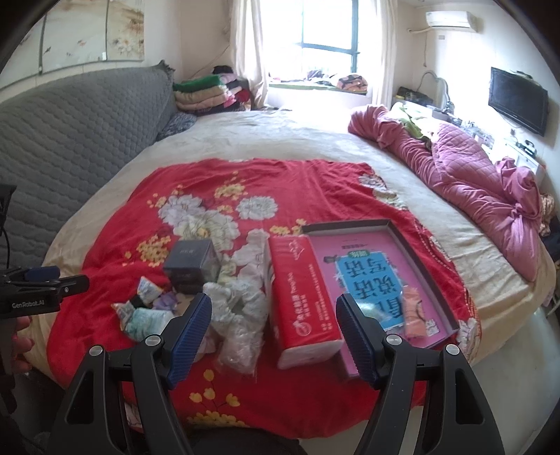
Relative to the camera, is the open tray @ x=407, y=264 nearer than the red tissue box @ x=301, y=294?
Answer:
no
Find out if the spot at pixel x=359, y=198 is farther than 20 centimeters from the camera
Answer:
yes
